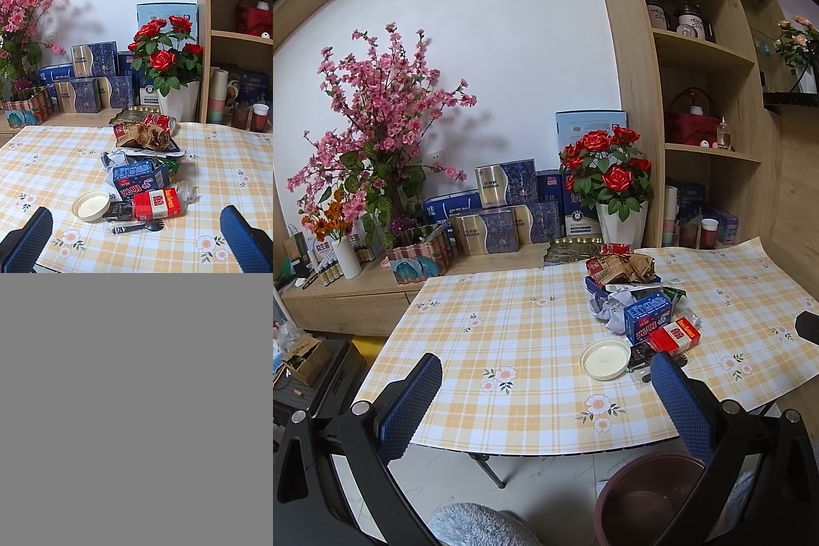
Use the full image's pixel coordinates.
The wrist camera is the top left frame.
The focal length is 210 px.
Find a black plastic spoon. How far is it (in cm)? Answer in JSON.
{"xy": [137, 227], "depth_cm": 40.3}
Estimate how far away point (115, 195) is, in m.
0.484
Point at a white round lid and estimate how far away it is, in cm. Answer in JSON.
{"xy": [92, 206], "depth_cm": 45.4}
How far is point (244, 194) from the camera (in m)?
0.453
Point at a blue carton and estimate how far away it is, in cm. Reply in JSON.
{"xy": [137, 178], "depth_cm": 41.4}
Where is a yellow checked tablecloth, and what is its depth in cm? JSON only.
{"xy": [256, 191], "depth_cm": 45.6}
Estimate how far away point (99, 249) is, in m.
0.363
